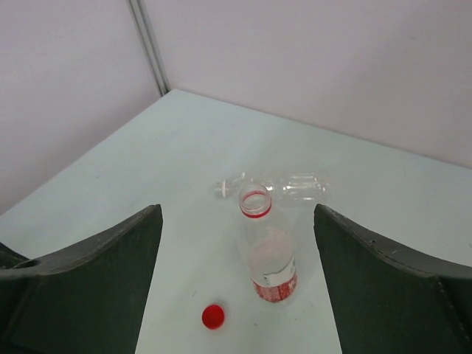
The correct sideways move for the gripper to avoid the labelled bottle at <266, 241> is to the left.
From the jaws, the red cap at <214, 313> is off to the left as seen in the photo.
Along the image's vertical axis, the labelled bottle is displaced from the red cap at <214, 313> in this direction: up.
